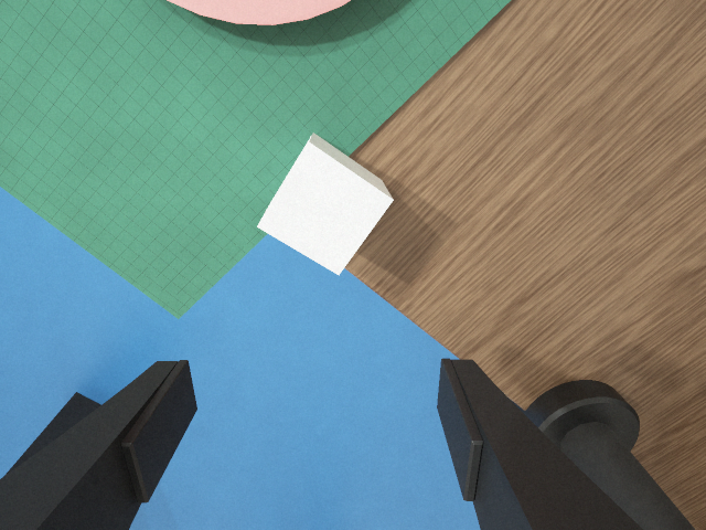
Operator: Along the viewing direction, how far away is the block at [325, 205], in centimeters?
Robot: Somewhere near 19.4 cm.
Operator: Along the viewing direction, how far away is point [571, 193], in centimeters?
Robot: Somewhere near 25.3 cm.
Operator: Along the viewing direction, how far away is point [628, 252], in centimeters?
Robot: Somewhere near 27.2 cm.
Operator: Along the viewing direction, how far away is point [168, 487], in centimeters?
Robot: Somewhere near 164.1 cm.
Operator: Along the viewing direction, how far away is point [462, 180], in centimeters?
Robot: Somewhere near 24.5 cm.
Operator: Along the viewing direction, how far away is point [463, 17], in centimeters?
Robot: Somewhere near 20.7 cm.
